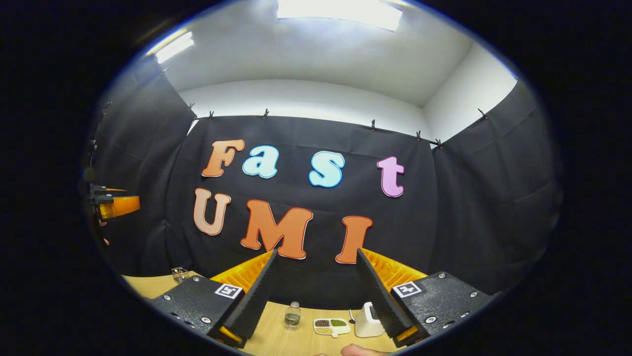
Q1. Range to point column 230, row 293, in centimeters?
A1. 5.6

Q2. Work out how far point column 412, row 284 is from the camera's viewpoint. [centimeters]
A2. 5.8

